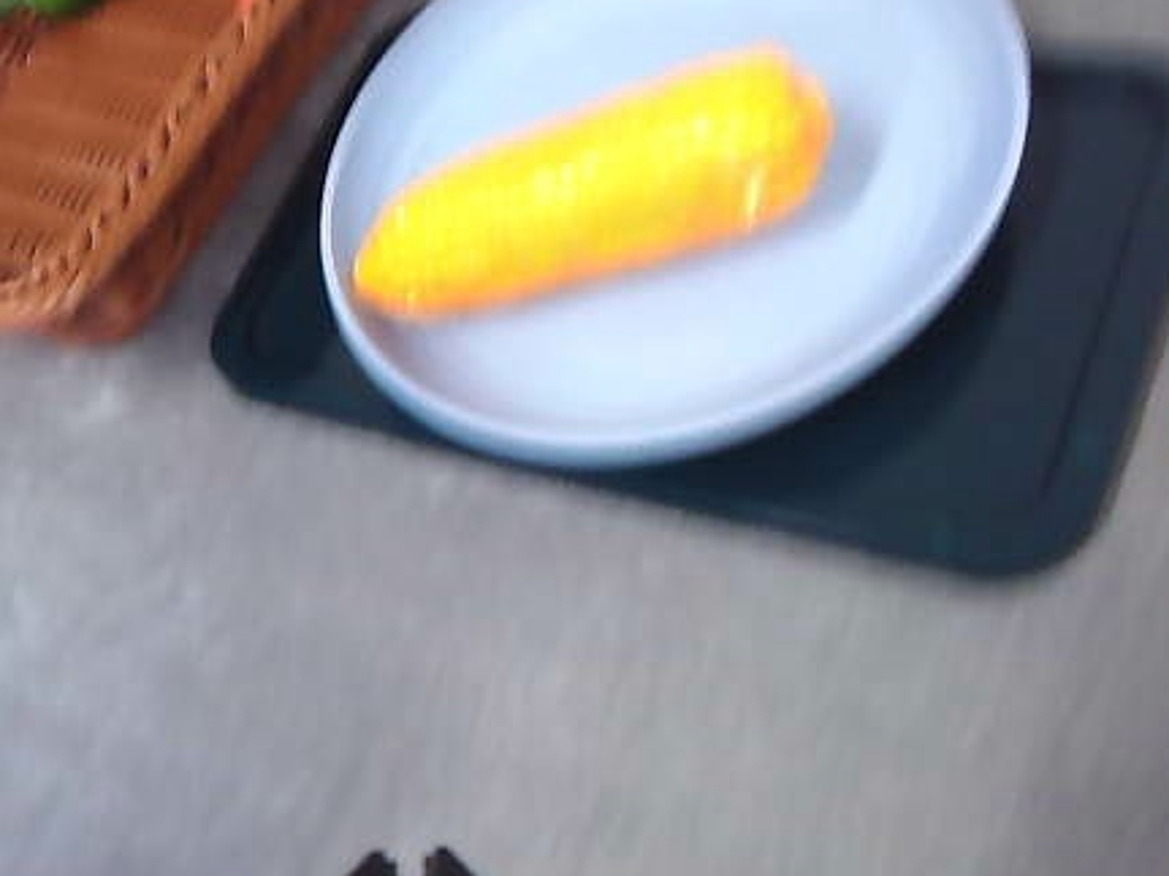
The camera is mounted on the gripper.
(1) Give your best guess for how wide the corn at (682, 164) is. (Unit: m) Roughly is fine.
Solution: 0.04 metres.
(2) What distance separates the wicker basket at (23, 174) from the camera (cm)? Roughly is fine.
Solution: 50 centimetres.
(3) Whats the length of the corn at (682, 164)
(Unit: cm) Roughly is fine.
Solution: 14 centimetres.
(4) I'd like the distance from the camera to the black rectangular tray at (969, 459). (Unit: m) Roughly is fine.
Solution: 0.31 metres.
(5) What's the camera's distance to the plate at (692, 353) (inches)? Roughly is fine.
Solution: 13 inches.
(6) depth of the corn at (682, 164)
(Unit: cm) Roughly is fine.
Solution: 32 centimetres.
